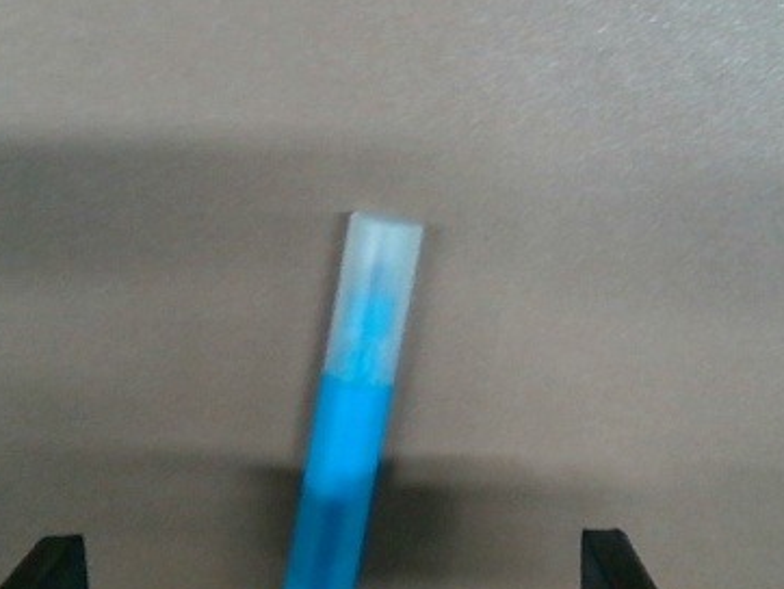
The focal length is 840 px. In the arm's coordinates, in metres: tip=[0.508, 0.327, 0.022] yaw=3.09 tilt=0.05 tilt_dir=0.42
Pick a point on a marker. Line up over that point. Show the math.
Marker: pixel (343, 466)
Spot straight below the gripper: (342, 510)
Error right in the image: about 0.000 m
Error up in the image: about 0.010 m
Image right, in the arm's axes = (cos(yaw), sin(yaw)) = (cos(3.09), sin(3.09)) = (-0.999, 0.052)
Image up, in the arm's axes = (-sin(yaw), cos(yaw)) = (-0.052, -0.999)
Move = error right * image right + error up * image up = 0.000 * (-0.999, 0.052) + 0.010 * (-0.052, -0.999) = (-0.001, -0.010) m
New position = tip + move = (0.508, 0.327) + (-0.001, -0.010) = (0.507, 0.317) m
Length of the move = sqrt((-0.001)^2 + (-0.010)^2) = 0.010 m
Already lined up (within 0.02 m)? 0.010 < 0.02, so yes
